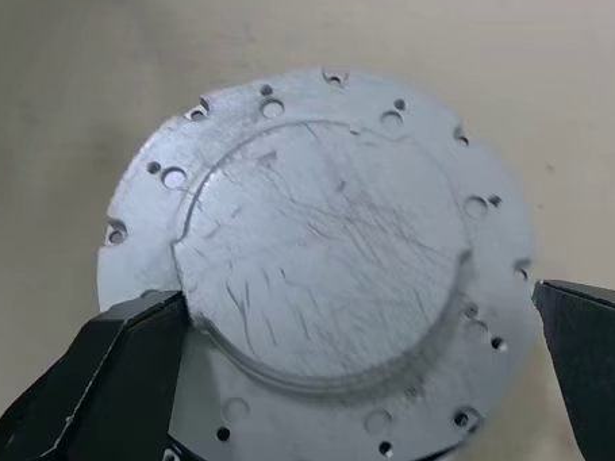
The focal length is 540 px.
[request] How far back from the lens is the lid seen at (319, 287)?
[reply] approximately 9.7 cm
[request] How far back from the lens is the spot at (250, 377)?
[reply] approximately 9.4 cm
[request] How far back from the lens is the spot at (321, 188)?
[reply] approximately 10.5 cm
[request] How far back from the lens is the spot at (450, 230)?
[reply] approximately 10.1 cm
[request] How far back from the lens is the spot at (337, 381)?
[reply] approximately 9.2 cm
